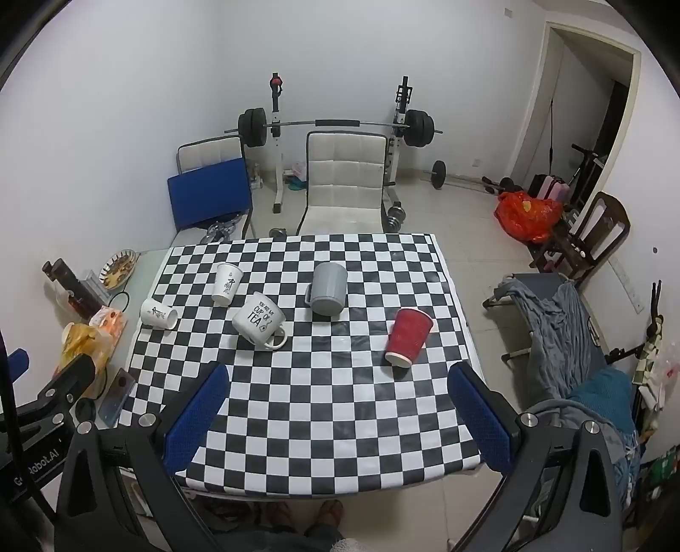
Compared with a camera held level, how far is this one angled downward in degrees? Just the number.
50
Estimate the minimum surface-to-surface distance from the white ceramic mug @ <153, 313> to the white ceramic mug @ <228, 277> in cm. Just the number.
11.2
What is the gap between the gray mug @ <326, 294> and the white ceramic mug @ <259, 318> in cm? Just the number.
6.5
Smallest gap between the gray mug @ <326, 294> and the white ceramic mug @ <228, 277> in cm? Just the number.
18.6
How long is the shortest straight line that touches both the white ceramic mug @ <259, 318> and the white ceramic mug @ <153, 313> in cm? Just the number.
19.9
